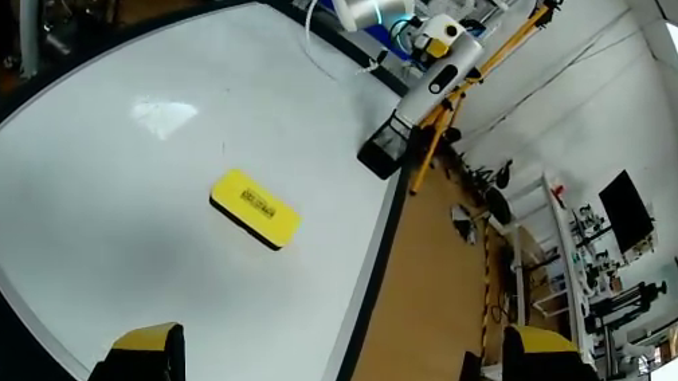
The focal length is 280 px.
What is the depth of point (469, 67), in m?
0.350
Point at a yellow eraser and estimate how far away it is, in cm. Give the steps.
Pixel: (239, 197)
Opposite edges: (218, 182), (292, 236)
Apparent span = √((292 − 218)² + (236 − 182)²) = 92 px
Physical span ≈ 10.8 cm
Distance from the camera = focal length × physical span / apparent span = 280 × 10.8 / 92 = 32.9 cm
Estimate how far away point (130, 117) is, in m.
0.297
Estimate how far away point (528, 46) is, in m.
1.806
